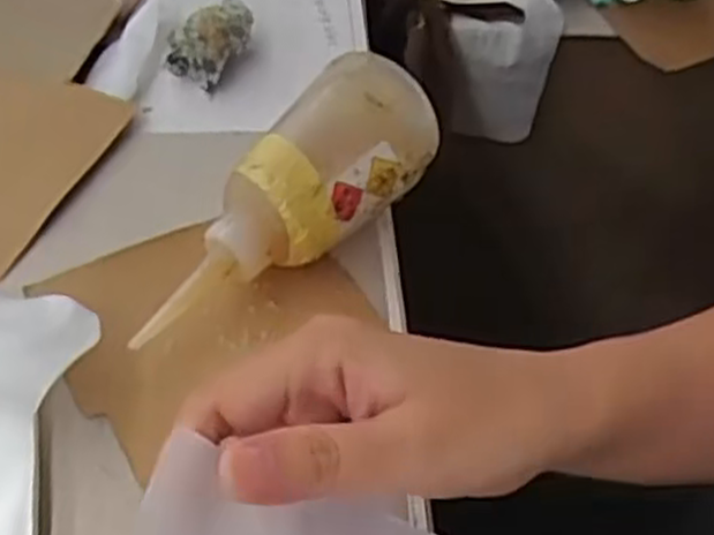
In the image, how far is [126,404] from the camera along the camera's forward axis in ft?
1.24

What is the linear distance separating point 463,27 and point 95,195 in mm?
261

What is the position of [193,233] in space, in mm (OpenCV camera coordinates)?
(-78, -16, 427)

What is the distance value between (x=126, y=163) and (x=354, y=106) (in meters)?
0.15

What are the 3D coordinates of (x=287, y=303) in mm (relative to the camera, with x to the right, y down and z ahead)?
(-32, 17, 418)

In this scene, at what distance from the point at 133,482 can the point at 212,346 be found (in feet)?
0.23

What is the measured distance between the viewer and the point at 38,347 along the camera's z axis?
361 mm

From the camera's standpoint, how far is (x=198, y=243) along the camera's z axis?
41.8 centimetres

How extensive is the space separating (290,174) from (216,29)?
5.67 inches

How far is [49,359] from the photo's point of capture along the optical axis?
356mm

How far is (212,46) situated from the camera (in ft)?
1.63

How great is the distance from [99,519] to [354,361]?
145 mm

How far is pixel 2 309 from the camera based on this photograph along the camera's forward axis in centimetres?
38.2

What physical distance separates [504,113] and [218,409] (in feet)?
1.38

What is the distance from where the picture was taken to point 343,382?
0.886 ft

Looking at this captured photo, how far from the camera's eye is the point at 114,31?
527 mm

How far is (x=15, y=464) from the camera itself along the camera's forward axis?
34.3 cm

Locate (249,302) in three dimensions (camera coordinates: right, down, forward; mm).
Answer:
(-50, 17, 416)
